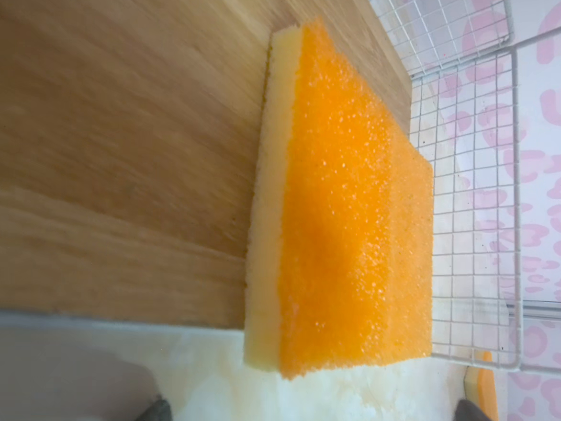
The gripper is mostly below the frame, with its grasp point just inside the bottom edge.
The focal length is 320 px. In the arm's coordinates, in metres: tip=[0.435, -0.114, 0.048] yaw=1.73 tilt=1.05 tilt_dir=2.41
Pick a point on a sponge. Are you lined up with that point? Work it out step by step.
Sponge: at (342, 207)
Where the gripper would land if it went straight down: (220, 392)
Error right in the image ≈ 0.031 m
Error up in the image ≈ 0.065 m
Image right, in the arm's axes = (cos(yaw), sin(yaw)) = (cos(1.73), sin(1.73)) = (-0.159, 0.987)
Image up, in the arm's axes = (-sin(yaw), cos(yaw)) = (-0.987, -0.159)
Move = error right · image right + error up · image up = 0.031 · (-0.159, 0.987) + 0.065 · (-0.987, -0.159) = (-0.069, 0.020) m
New position = tip + move = (0.435, -0.114) + (-0.069, 0.020) = (0.366, -0.094) m
Distance to move = √((-0.069)² + 0.020²) = 0.072 m
Lined up (within 0.02 m)? 0.072 ≥ 0.02, so no
